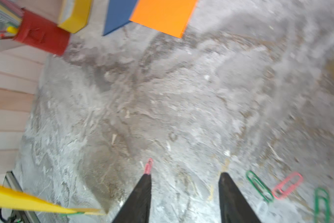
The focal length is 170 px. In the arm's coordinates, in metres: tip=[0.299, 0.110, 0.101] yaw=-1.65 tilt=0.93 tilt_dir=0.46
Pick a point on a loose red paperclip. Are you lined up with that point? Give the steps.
Loose red paperclip: pixel (148, 165)
Going straight down, the gripper lands at: (239, 166)
Gap right in the image ≈ -0.130 m
Gap up in the image ≈ -0.007 m
Image right, in the arm's axes = (cos(yaw), sin(yaw)) = (cos(-1.65), sin(-1.65)) = (-0.079, -0.997)
Image up, in the arm's axes = (-sin(yaw), cos(yaw)) = (0.997, -0.079)
Move = gap right * image right + gap up * image up = -0.130 * (-0.079, -0.997) + (-0.007) * (0.997, -0.079) = (0.003, 0.130) m
Goal = tip + move = (0.299, 0.110) + (0.003, 0.130) = (0.302, 0.240) m
Distance to move = sqrt(0.003^2 + 0.130^2) = 0.130 m
Lined up (within 0.02 m)? 0.130 >= 0.02, so no
